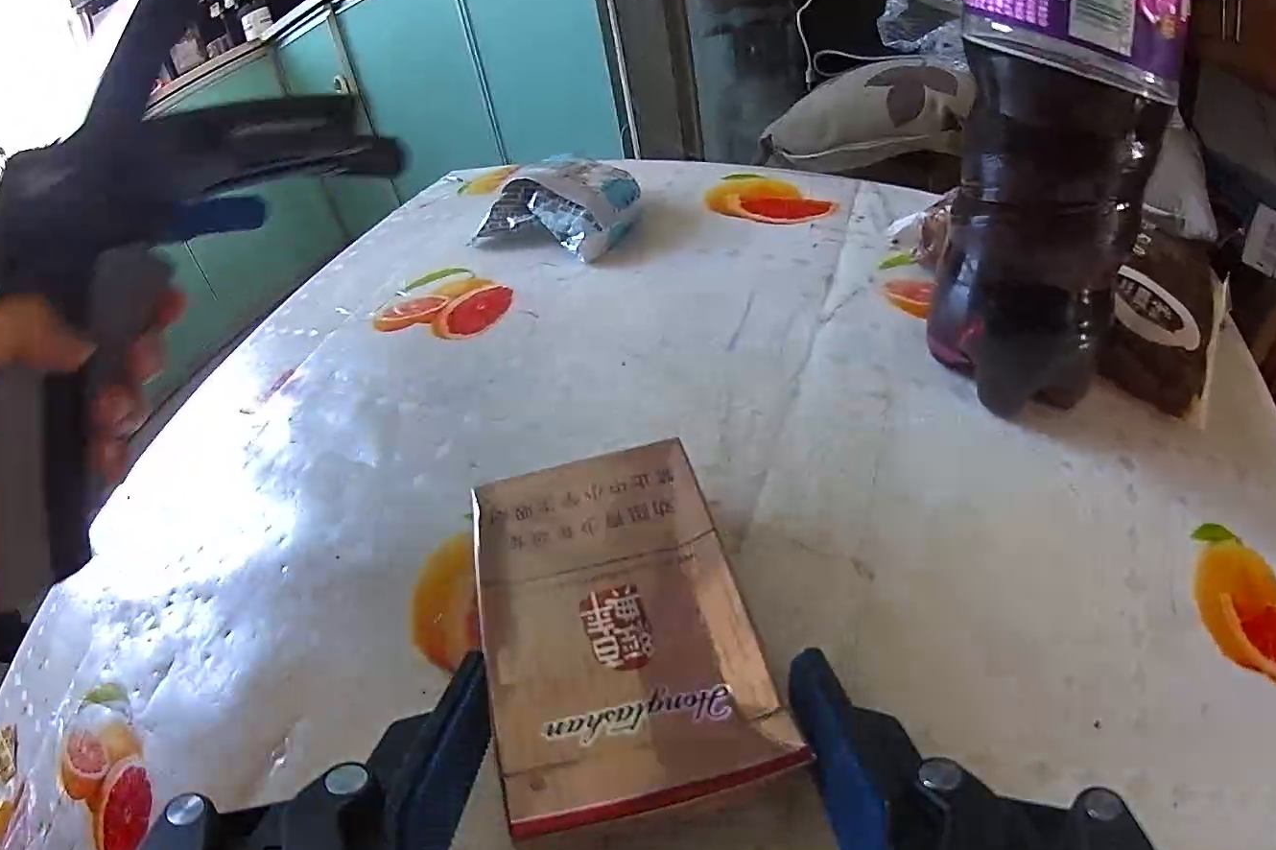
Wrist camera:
In reality, the brown box at pixel <629, 681> is 5.2 cm wide.
